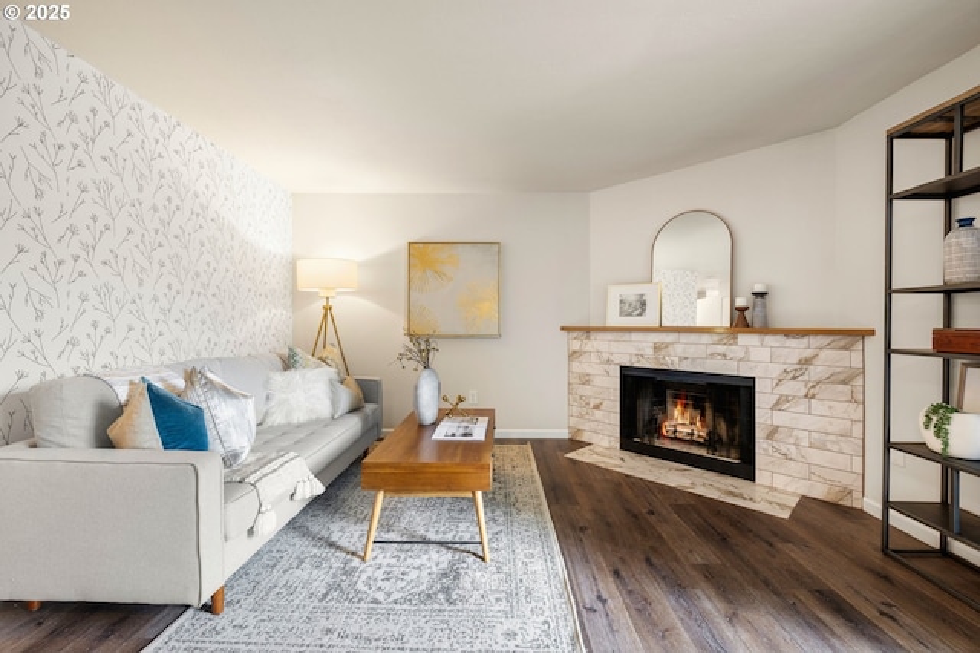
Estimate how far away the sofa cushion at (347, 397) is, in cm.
319.7
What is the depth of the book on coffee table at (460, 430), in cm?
259.2
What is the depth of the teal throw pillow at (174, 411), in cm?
183.6
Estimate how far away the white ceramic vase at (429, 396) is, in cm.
279.5
